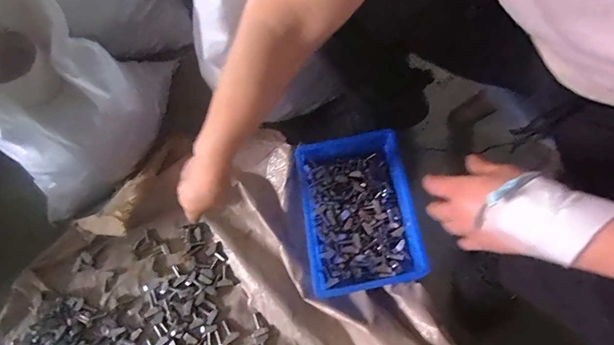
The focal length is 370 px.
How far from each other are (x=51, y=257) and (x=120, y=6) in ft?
1.517

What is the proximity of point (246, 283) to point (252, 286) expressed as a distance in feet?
0.044

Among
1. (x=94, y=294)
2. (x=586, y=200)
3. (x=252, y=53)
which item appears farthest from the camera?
(x=94, y=294)

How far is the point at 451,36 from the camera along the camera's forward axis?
43.1 cm

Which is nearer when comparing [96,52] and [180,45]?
[96,52]

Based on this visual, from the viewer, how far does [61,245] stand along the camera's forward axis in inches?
25.54

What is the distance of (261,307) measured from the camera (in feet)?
1.943

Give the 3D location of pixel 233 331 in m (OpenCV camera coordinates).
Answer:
(-0.120, 0.259, 0.595)

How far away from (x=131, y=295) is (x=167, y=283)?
6.4 cm

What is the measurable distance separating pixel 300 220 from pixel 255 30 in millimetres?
408

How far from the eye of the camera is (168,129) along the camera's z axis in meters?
0.682

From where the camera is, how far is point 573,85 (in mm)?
377

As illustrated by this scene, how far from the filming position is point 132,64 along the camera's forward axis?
0.720m

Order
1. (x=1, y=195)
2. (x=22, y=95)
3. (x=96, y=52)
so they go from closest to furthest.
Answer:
(x=22, y=95) → (x=96, y=52) → (x=1, y=195)

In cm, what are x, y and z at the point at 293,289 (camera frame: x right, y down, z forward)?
(-2.2, 19.5, 60.7)

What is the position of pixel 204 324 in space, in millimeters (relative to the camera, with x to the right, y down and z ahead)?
(-167, 249, 597)

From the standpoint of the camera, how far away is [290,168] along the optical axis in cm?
63.9

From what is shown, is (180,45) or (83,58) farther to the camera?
(180,45)

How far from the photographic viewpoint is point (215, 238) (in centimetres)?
64.3

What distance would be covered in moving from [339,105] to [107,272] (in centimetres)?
51.5

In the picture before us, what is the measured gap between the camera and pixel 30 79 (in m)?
0.508

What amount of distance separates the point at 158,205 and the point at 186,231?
8.2cm

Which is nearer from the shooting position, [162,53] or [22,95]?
[22,95]
